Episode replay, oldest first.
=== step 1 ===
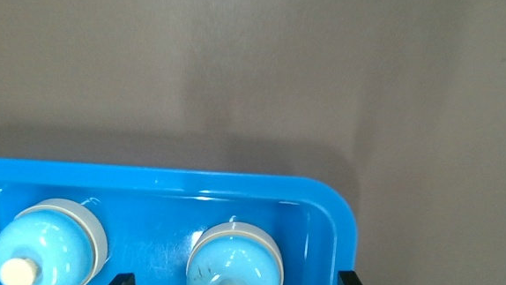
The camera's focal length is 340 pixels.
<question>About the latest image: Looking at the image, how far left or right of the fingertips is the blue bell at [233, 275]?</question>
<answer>0.4cm left</answer>
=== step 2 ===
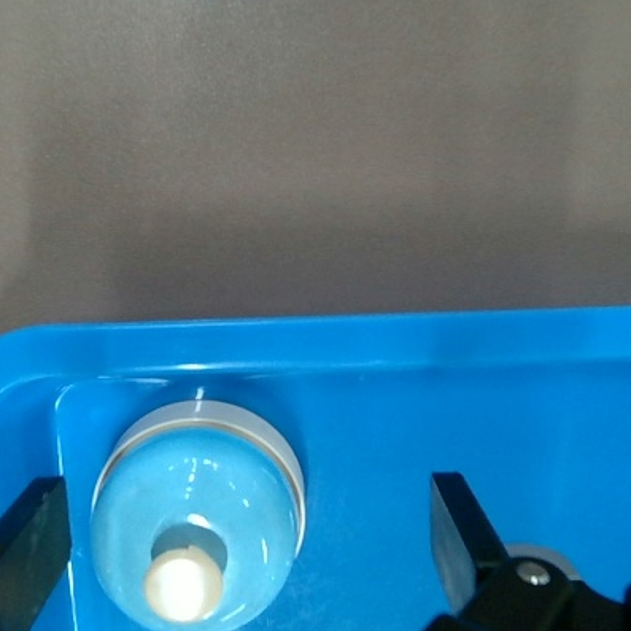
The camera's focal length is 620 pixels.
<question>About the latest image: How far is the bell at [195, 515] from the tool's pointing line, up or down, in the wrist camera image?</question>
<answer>0.4cm down</answer>
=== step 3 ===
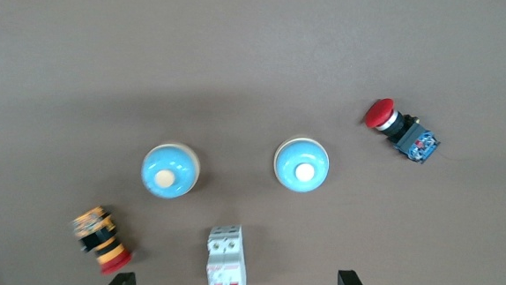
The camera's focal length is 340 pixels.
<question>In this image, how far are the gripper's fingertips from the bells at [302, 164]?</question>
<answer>about 21.8cm</answer>
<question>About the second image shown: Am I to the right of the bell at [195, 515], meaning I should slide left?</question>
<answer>yes</answer>
